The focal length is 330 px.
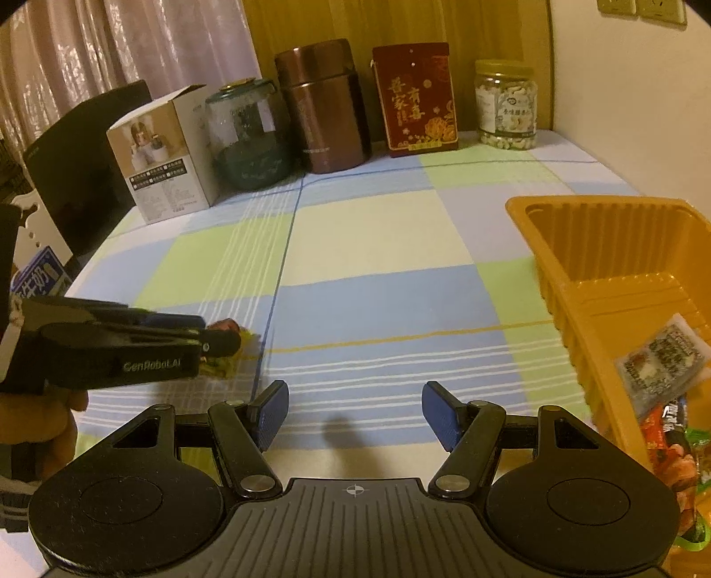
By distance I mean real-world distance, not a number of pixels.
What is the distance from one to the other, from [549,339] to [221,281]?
295 mm

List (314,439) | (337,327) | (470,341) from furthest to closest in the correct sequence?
(337,327)
(470,341)
(314,439)

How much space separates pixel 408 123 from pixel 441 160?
0.071 metres

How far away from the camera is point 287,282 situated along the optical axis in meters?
0.295

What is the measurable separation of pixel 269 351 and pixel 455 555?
8.53 inches

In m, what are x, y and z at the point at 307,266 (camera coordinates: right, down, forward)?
(-0.042, -0.039, 0.305)

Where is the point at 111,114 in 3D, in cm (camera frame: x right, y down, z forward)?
(-56.7, -45.7, 52.6)

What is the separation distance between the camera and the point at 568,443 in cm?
7.0

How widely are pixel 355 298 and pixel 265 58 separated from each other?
1.440 ft

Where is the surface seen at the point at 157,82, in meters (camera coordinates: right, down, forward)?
(-0.861, -0.998, 1.020)

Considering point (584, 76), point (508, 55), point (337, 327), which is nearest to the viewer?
point (337, 327)

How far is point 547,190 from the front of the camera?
330 millimetres

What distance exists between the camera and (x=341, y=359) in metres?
0.223

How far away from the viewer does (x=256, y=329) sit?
261 mm

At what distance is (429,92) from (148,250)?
0.452 meters

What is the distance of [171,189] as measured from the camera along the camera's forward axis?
42.7 cm

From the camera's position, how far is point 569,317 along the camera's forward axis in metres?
0.133

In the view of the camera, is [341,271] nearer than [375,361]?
No

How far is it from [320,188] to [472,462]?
41.7cm

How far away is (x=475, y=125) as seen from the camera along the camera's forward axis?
0.484m

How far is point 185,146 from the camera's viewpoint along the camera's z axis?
1.256 ft

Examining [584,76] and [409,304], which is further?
[584,76]

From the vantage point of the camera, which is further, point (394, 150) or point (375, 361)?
point (394, 150)
